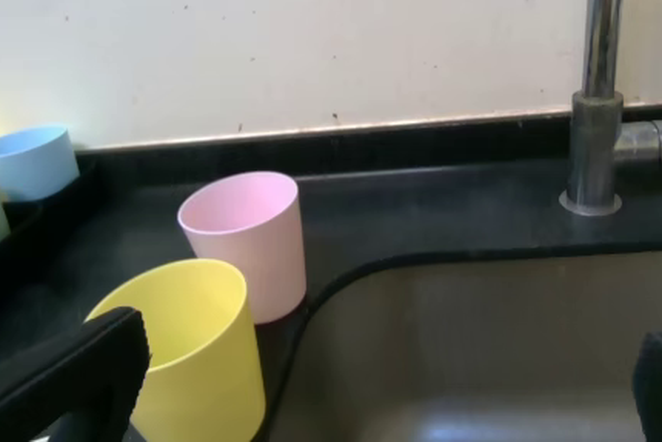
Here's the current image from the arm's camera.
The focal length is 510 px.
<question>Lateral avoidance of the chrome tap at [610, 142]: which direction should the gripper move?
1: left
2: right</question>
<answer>1</answer>
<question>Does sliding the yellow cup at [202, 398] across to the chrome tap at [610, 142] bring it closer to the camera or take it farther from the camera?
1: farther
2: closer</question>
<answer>1</answer>
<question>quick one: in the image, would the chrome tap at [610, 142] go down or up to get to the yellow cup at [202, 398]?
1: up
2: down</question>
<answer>2</answer>
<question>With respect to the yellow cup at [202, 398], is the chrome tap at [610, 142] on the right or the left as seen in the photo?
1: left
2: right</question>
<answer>2</answer>
